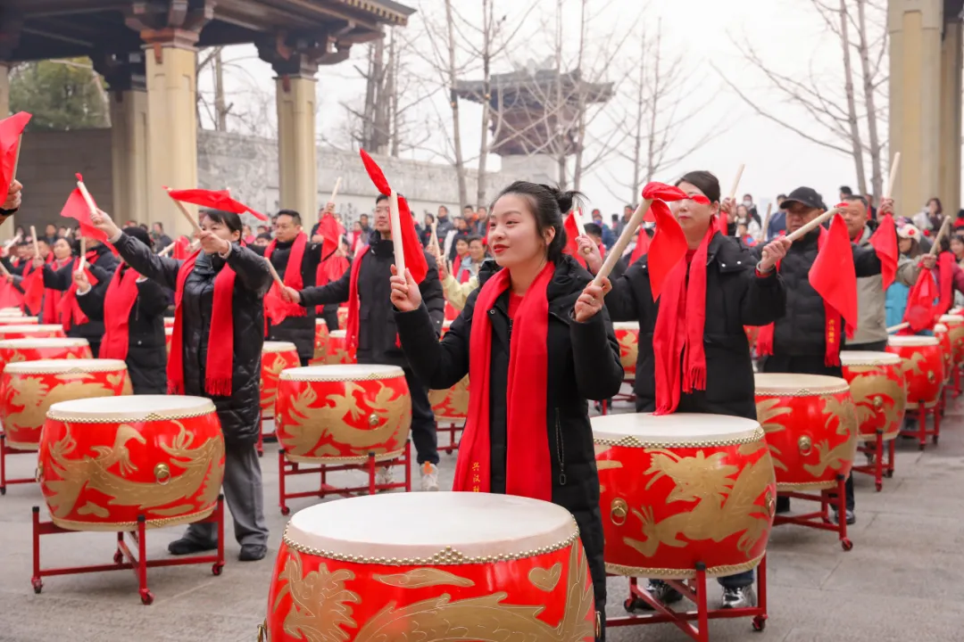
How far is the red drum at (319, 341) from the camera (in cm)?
882.0
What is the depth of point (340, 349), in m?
8.180
